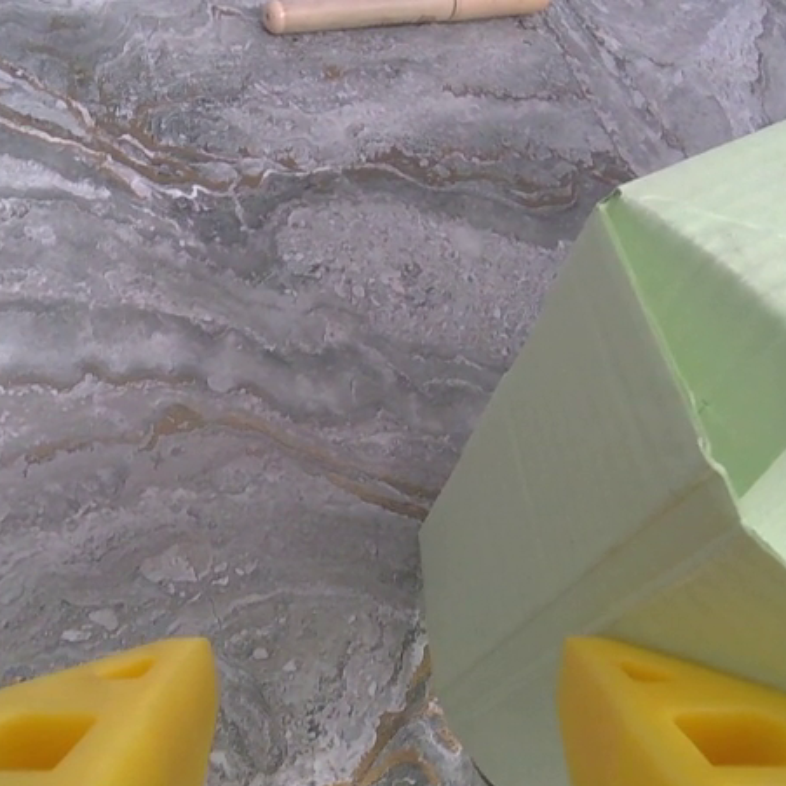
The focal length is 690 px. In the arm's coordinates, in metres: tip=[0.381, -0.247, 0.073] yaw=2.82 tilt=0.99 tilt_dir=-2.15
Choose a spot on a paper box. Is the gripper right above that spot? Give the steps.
Paper box: at (659, 488)
Going straight down, the gripper lands at: (284, 714)
Offset right in the image: about 0.020 m
Offset up in the image: about 0.017 m
Image right, in the arm's axes = (cos(yaw), sin(yaw)) = (cos(2.82), sin(2.82)) = (-0.949, 0.316)
Image up, in the arm's axes = (-sin(yaw), cos(yaw)) = (-0.316, -0.949)
Move = offset right * image right + offset up * image up = 0.020 * (-0.949, 0.316) + 0.017 * (-0.316, -0.949) = (-0.024, -0.010) m
Target = tip + move = (0.381, -0.247) + (-0.024, -0.010) = (0.357, -0.257) m
Distance to move = sqrt((-0.024)^2 + (-0.010)^2) = 0.026 m
Lined up (within 0.02 m)? 0.026 >= 0.02, so no
